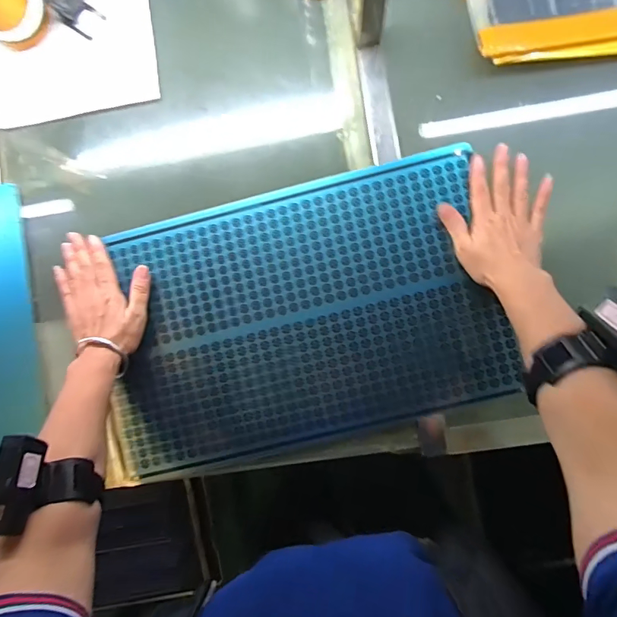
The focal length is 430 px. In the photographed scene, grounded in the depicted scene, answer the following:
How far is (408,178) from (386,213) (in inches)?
1.99

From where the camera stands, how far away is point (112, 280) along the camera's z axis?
52.5 centimetres

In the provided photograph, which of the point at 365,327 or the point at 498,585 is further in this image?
the point at 365,327

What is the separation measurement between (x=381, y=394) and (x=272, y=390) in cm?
13.0

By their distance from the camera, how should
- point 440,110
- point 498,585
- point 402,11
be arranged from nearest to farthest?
point 498,585 → point 402,11 → point 440,110

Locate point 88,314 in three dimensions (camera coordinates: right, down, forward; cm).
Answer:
(-26.0, 0.8, 50.4)

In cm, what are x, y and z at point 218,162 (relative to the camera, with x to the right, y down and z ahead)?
(-11.4, -18.4, 54.0)

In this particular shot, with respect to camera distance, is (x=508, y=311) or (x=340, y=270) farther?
(x=340, y=270)

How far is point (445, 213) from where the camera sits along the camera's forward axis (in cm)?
48.5

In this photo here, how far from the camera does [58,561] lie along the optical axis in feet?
1.126

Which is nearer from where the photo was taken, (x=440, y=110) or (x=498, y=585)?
(x=498, y=585)

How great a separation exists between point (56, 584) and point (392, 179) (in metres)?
0.509

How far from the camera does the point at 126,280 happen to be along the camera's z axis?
537 mm

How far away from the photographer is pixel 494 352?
1.631 ft

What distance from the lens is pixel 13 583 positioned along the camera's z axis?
0.314 m

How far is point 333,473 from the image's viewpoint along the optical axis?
3.956ft

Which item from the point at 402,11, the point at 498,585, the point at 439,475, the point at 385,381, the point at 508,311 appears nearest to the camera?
the point at 498,585

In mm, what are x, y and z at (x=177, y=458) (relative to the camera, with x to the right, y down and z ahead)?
(-161, 184, 523)

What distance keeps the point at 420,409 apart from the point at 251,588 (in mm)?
277

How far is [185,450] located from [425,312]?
335 millimetres

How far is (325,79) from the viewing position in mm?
535

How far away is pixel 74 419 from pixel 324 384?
0.885 feet

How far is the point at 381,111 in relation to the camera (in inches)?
20.69
